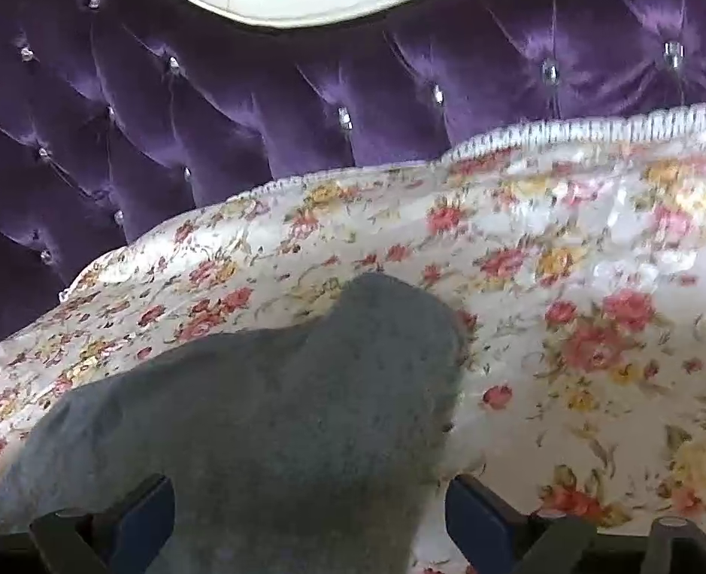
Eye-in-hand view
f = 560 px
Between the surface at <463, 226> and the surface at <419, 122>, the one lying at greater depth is the surface at <419, 122>.
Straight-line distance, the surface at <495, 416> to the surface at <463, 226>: 142 millimeters.
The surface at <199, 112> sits 519 millimeters from the camera.
